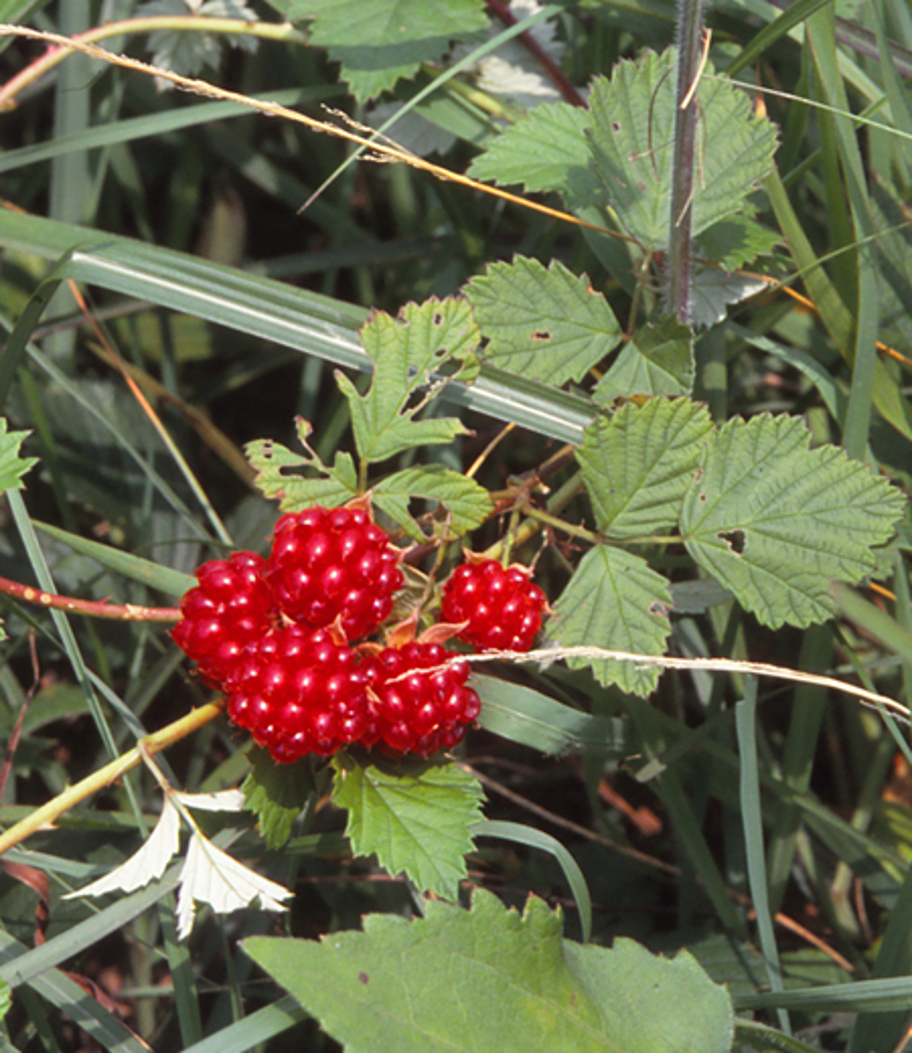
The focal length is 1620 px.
A grasp on the red berry cluster located at 311,642 requires a jaw opening of about 1.1 inches.
To grasp the green serrated leaf located at 651,150, the gripper must open about 0.8 inches.
The green grass blade located at 756,839 appears at a camera distance of 6.5 inches.
In reality, the red raspberry located at 298,693 is 0.5 inches wide.
